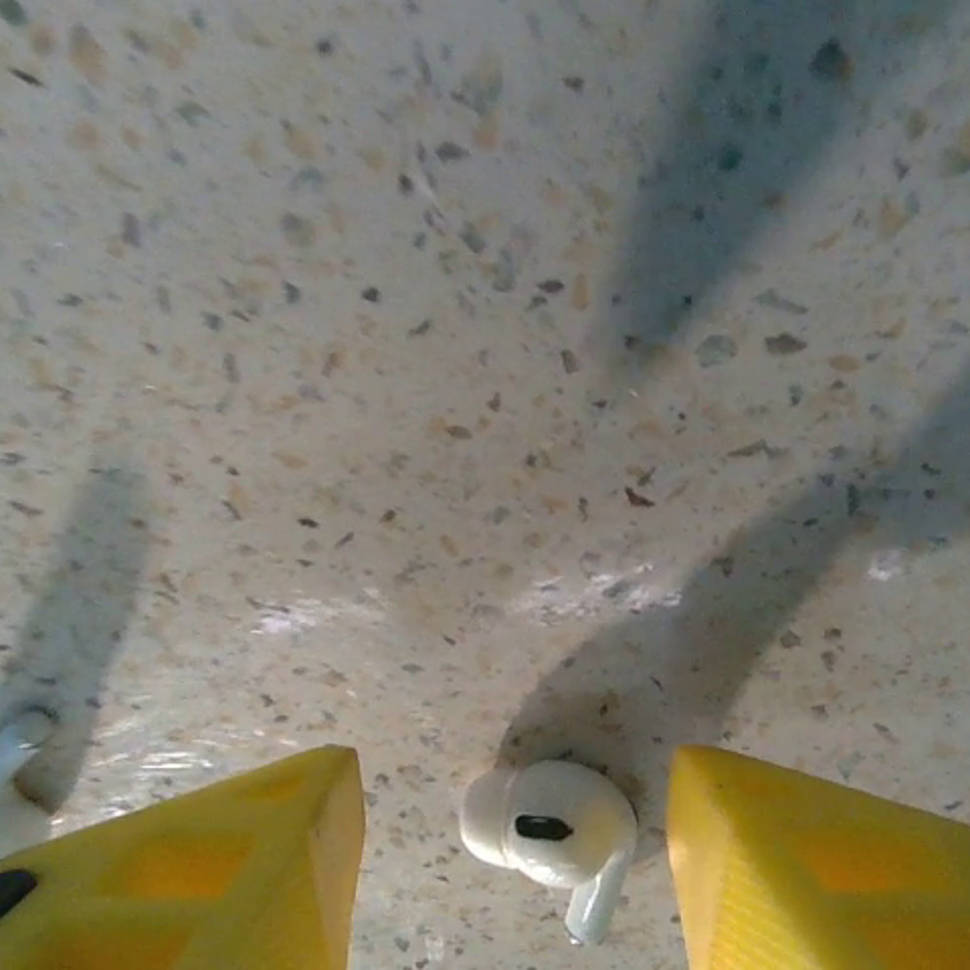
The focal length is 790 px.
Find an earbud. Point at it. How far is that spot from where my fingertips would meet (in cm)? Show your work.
Where the fingertips would meet: pixel (513, 787), depth: about 9.3 cm
Earbud: pixel (550, 819), depth: about 9.9 cm
Forward = object depth - fingertip depth = 9.9 - 9.3 = 0.6 cm
Right of the fingertips: about 0.5 cm
Down from the fingertips: about 0.6 cm
Straight-line distance = sqrt(forward^2 + right^2 + down^2) = sqrt(0.6^2 + 0.5^2 + 0.6^2) = 1.0 cm
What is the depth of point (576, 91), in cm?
7.1
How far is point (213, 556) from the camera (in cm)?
10.3
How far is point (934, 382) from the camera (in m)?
0.077
